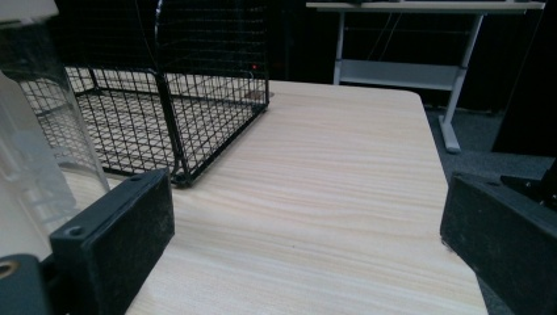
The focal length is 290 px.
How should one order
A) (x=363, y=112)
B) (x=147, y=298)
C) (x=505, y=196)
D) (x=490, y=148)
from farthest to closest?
1. (x=490, y=148)
2. (x=363, y=112)
3. (x=147, y=298)
4. (x=505, y=196)

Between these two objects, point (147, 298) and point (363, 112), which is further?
point (363, 112)

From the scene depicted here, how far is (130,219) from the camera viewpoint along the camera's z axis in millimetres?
68

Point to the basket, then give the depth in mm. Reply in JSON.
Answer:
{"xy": [163, 99], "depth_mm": 208}

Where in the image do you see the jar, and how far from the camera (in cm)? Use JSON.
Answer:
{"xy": [40, 158], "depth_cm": 10.4}

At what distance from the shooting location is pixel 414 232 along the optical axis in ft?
0.68

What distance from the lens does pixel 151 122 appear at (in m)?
0.38

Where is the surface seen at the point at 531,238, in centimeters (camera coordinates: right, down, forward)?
(5.6, 1.8, 6.3)

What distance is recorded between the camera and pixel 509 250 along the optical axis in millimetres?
68

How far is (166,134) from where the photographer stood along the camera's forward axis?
353mm

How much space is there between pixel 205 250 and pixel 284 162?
126mm

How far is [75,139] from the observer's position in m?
0.12

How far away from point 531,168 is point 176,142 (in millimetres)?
1868

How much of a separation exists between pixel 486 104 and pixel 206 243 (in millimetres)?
2294

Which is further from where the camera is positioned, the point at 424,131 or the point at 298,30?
the point at 298,30

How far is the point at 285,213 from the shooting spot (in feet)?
0.75

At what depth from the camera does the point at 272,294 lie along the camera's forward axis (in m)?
0.17

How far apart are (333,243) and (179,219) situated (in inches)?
4.68

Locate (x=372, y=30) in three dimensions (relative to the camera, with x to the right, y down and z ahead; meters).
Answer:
(0.632, -0.849, 1.904)
